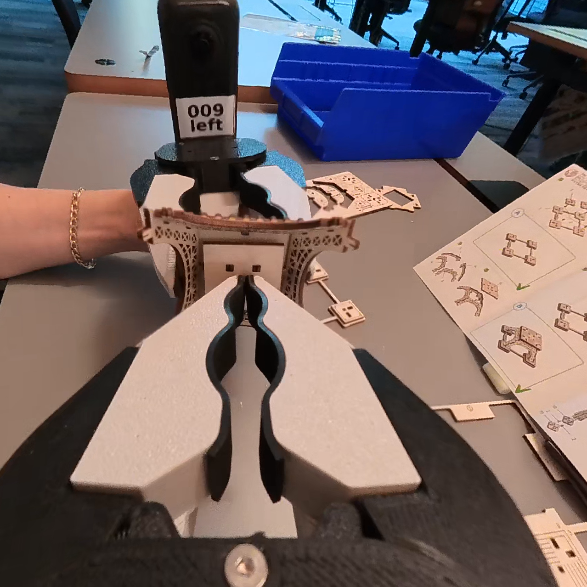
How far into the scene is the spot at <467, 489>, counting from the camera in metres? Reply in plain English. Close to 0.066 meters.
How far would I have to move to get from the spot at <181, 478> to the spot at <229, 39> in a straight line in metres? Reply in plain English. The distance is about 0.237 meters.
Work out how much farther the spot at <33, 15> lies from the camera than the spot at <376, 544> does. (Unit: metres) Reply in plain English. It's 3.313 meters farther away.
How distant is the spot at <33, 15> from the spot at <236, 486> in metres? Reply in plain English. The distance is about 4.868 meters.
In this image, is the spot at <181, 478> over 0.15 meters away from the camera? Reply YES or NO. NO
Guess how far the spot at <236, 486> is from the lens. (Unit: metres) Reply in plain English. It's 0.221 meters away.
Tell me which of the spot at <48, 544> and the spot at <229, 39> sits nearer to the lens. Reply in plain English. The spot at <48, 544> sits closer.
